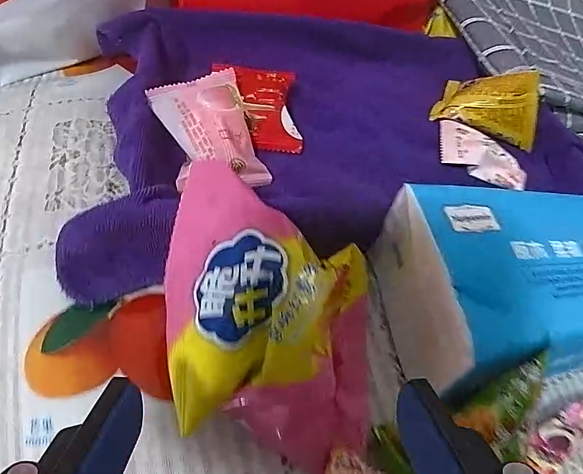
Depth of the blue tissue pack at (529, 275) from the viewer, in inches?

6.6

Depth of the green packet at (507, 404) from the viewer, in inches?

5.5

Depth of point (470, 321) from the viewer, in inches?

6.0

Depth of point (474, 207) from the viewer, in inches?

7.3

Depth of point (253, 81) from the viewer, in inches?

10.7

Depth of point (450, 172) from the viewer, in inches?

11.1

